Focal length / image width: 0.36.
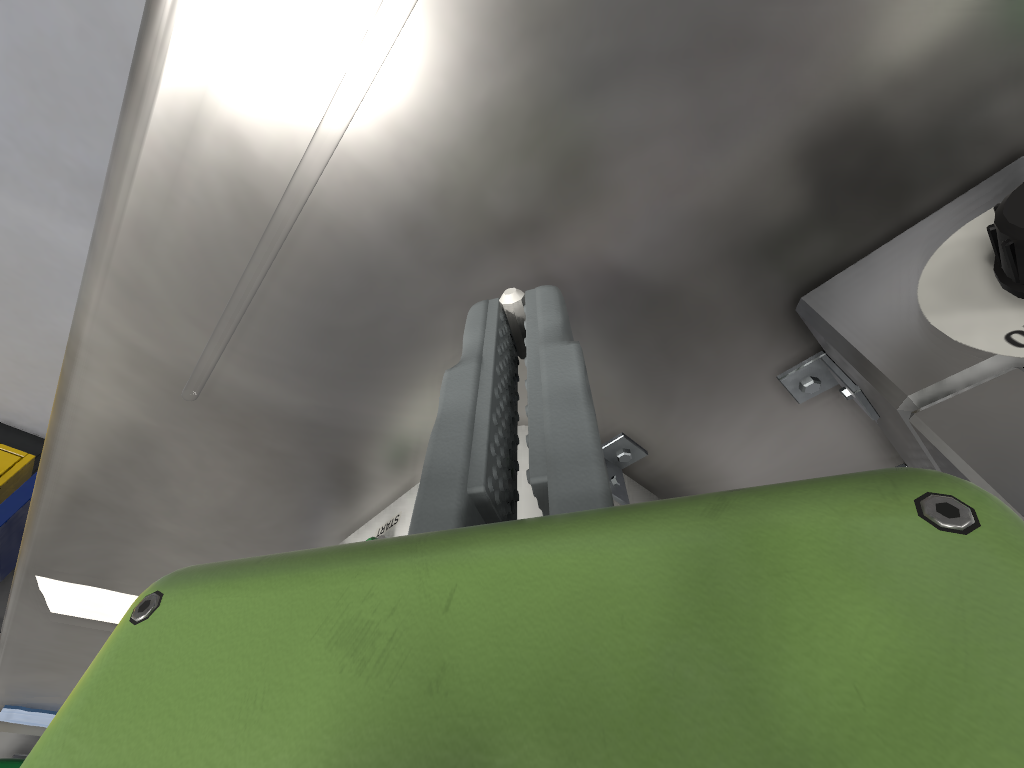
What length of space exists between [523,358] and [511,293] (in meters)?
0.02

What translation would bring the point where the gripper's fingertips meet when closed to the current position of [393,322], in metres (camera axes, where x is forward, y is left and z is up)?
(0.038, 0.057, -0.003)

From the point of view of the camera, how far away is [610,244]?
156mm

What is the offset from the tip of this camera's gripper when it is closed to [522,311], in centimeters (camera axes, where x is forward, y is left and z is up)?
(-2.3, 0.0, -0.9)

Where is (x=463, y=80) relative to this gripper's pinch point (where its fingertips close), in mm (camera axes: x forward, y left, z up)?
(-19, 18, 62)

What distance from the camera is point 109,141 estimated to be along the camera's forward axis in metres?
0.93

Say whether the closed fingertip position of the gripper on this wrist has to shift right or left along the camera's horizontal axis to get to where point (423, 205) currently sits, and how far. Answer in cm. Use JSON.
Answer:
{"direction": "left", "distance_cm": 3.6}

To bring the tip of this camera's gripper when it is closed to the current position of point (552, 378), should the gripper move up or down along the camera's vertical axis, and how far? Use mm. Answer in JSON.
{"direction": "down", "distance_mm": 30}

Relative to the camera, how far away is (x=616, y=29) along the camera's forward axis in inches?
4.55

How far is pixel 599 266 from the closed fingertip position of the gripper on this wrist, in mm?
41

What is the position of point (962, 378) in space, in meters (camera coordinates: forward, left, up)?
(0.113, -0.127, 0.002)

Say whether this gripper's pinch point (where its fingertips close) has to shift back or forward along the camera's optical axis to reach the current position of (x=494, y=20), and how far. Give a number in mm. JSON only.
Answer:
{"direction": "back", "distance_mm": 28}

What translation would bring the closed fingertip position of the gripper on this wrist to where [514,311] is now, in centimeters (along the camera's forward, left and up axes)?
(-2.4, 0.3, -1.0)

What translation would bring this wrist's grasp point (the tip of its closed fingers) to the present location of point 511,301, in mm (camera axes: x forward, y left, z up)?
(-25, 3, -7)

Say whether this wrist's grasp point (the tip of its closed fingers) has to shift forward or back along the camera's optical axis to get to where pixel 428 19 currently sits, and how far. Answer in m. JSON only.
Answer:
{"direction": "back", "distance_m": 0.028}

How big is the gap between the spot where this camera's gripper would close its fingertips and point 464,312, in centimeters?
4.2

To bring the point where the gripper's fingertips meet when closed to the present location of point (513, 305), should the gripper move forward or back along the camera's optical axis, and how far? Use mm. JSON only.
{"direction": "back", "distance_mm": 25}

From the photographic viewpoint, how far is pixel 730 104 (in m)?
0.13
